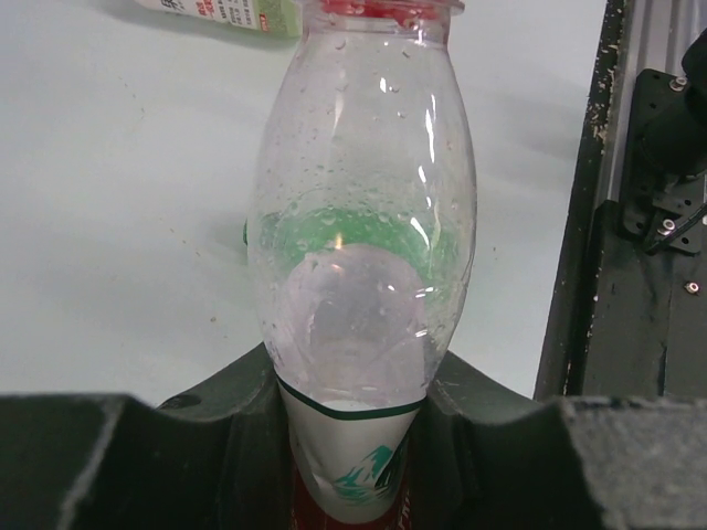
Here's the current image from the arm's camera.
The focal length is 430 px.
The point at column 622, row 169 is at a depth of 39.8 cm.
For the point at column 168, row 161 versus the point at column 297, row 253, the deeper object is the point at column 168, row 161.
The point at column 344, row 366 appears at a camera distance of 7.7 cm.
